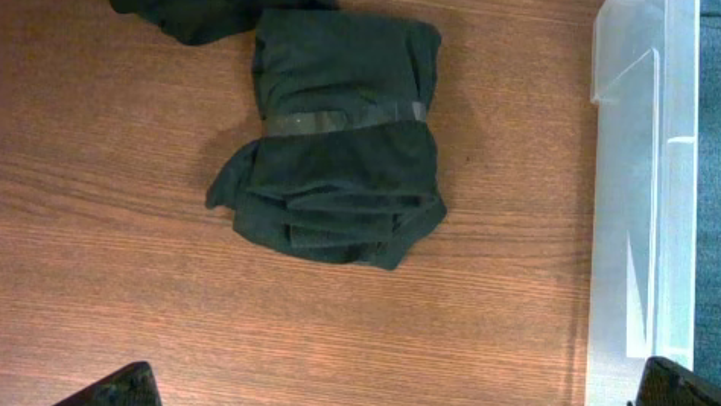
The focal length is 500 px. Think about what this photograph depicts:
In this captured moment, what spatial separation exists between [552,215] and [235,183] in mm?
204

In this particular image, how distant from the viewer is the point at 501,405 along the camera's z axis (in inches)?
11.90

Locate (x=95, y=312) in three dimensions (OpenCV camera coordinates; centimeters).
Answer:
(-17.1, 7.1, 33.2)

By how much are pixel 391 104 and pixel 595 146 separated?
5.64 inches

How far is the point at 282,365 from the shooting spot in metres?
0.32

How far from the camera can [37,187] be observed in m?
0.35

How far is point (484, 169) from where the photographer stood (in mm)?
324

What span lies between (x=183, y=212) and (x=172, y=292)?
0.05 m

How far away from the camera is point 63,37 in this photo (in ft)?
1.19

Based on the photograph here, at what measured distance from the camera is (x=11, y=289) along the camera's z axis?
1.112ft

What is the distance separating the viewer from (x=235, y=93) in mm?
346

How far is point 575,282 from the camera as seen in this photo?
1.012 feet

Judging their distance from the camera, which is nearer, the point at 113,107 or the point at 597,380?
the point at 597,380

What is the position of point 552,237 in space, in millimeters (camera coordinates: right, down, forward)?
(126, 23, 314)

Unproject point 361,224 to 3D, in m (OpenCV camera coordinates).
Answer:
(0.001, 0.013, 0.292)

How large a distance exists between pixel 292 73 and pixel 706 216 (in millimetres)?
257

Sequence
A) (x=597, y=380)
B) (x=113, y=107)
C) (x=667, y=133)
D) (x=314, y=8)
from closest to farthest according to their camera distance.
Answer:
(x=667, y=133)
(x=597, y=380)
(x=314, y=8)
(x=113, y=107)

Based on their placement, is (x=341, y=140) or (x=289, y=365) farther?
(x=289, y=365)

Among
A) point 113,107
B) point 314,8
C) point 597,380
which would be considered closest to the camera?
point 597,380

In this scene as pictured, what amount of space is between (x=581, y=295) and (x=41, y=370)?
0.35 m

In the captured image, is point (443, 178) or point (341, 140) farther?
point (443, 178)

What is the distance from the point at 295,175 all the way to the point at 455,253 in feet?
0.37

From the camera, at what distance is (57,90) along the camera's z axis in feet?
1.17
